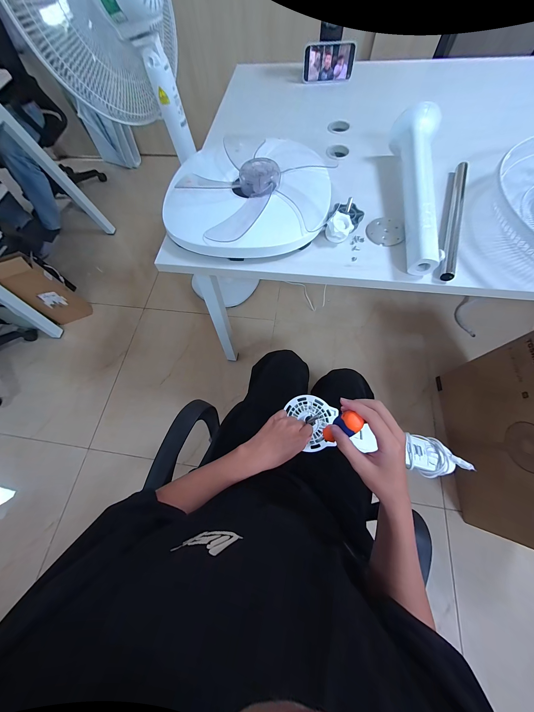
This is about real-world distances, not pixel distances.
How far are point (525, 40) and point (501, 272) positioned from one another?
52.32 inches

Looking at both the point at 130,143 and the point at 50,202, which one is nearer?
the point at 50,202

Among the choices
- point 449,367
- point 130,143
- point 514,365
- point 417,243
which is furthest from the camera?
point 130,143

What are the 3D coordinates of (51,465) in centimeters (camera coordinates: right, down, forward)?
(-105.1, 53.7, 112.9)

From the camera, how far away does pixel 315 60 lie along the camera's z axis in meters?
0.725

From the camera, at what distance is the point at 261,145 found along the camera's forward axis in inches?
23.10

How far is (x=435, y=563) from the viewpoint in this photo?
86.9 cm

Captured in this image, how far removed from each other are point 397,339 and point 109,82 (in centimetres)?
147.0

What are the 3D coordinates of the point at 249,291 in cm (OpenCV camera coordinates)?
(-10.5, -38.4, 138.2)

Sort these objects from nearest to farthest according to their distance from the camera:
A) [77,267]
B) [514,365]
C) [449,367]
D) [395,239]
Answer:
[395,239] < [514,365] < [449,367] < [77,267]

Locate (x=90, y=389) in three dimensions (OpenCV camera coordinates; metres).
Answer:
(-0.959, 0.182, 1.257)

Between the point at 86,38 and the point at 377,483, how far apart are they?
45.59 inches

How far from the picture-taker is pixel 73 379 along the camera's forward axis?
1232 mm

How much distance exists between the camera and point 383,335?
4.103ft

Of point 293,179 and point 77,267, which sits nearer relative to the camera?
point 293,179

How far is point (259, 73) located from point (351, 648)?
1309 millimetres

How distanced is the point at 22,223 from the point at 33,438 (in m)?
1.309

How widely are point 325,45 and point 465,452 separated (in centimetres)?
147.2

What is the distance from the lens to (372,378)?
115.0 cm

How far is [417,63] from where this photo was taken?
30.04 inches

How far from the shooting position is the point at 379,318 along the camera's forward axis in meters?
1.286

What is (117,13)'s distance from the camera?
517mm

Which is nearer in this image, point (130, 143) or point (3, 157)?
point (3, 157)
